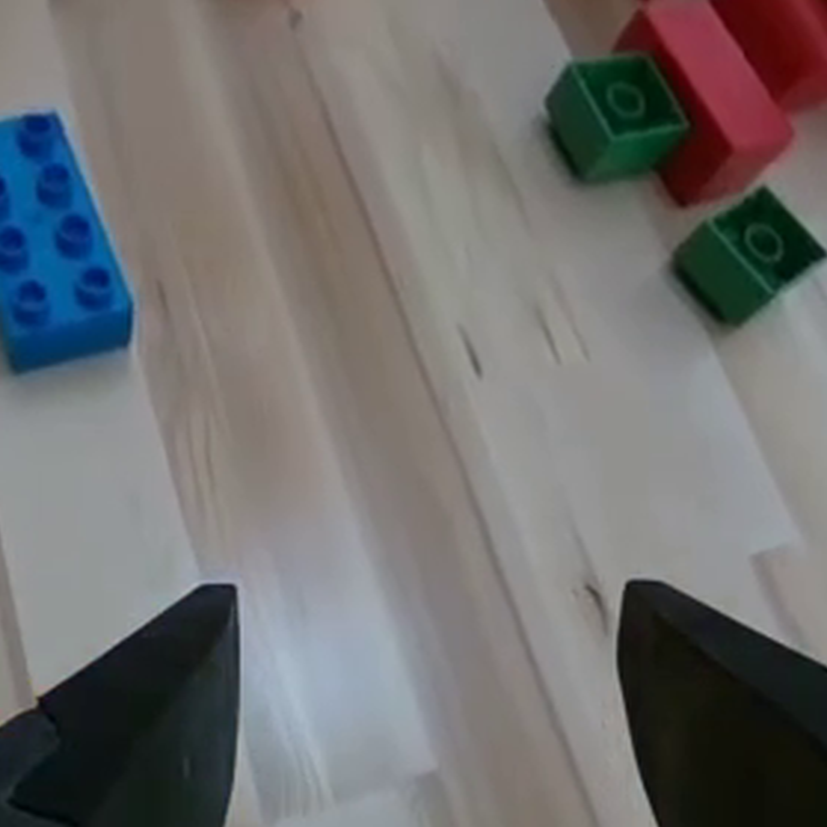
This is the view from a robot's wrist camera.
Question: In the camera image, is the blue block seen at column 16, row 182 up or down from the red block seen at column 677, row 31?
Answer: down

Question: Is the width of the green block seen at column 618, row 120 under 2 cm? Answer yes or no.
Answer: No.

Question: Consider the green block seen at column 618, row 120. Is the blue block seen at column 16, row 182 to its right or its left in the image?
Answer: left

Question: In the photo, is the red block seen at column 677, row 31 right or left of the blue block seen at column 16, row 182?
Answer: right

